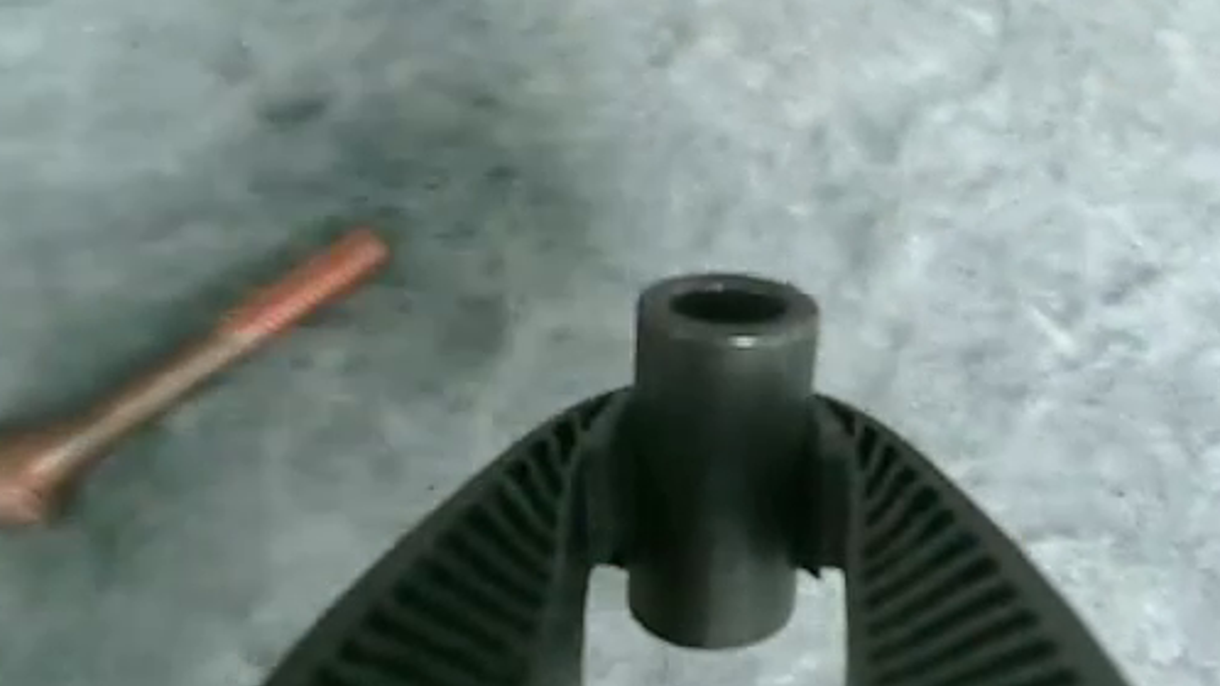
the black sleeve @ (x=723, y=439) aperture needed (millimeters): 22
line length the black sleeve @ (x=723, y=439) to the bolt @ (x=172, y=373) (millimeters): 126
the black sleeve @ (x=723, y=439) major axis length (millimeters): 40
foreground pick, the bolt @ (x=172, y=373) vs the black sleeve @ (x=723, y=439): black sleeve
